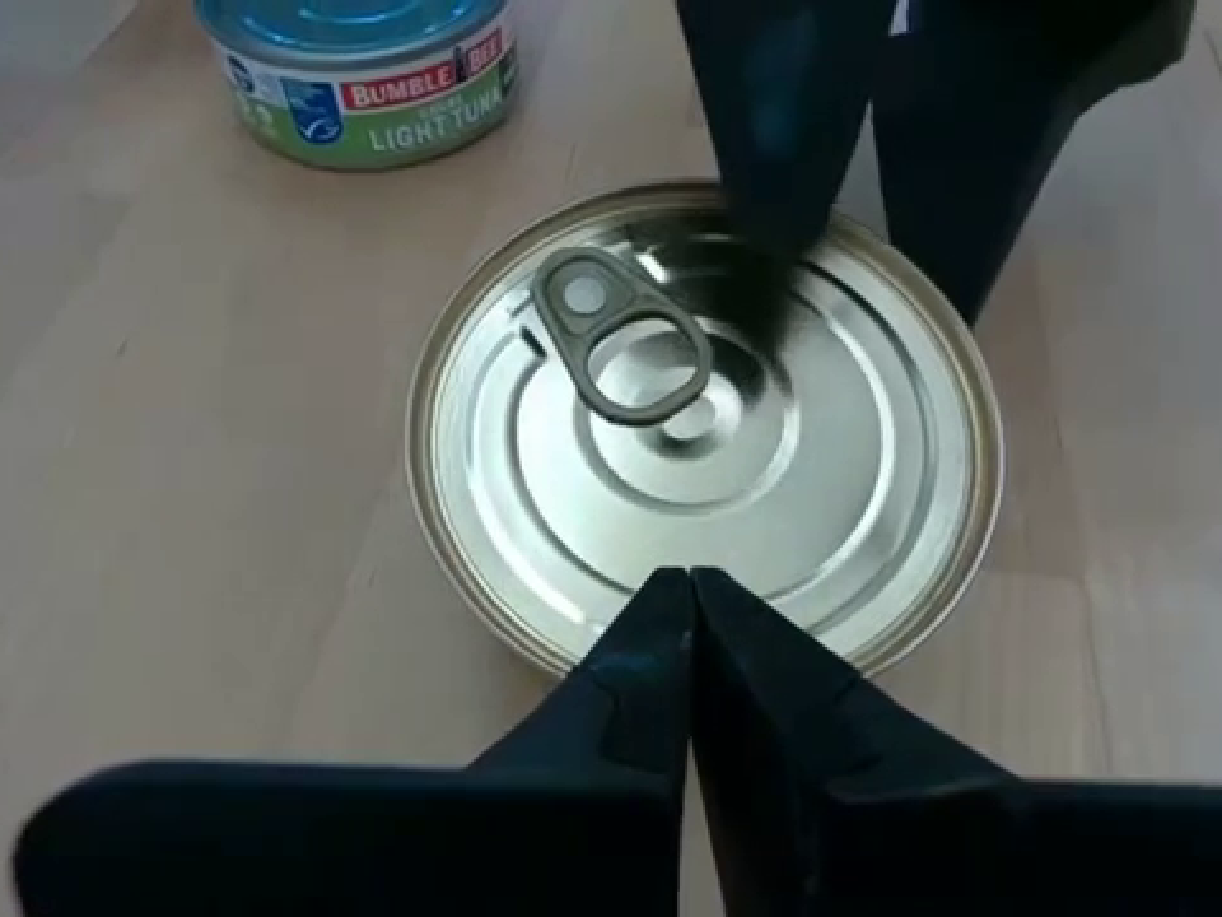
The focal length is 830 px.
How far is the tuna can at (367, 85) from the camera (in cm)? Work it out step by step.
Physical size ~ 7.2 cm
Edge pixels: (230, 85), (512, 85)
Size in the image = 512 - 230 = 282 px
Distance from the camera = focal length * physical size / size in the image = 830 * 7.2 / 282 = 21.2 cm
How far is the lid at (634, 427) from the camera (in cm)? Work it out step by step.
Physical size ~ 8.8 cm
Edge pixels: (411, 427), (999, 427)
Size in the image = 999 - 411 = 588 px
Distance from the camera = focal length * physical size / size in the image = 830 * 8.8 / 588 = 12.4 cm
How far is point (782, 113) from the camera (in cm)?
11.5
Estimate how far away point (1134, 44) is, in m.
0.16
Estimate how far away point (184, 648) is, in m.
0.14
